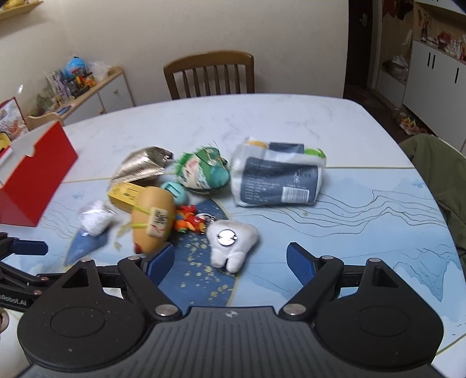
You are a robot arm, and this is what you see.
Prompt: What's the distance to the white tooth-shaped plush from the camera position? Answer in centimeters.
Response: 21.3 centimeters or so.

Prompt: Verify: width of the white tooth-shaped plush > 3.5 centimeters? Write 1 for yes and 0 for no.
Response: 1

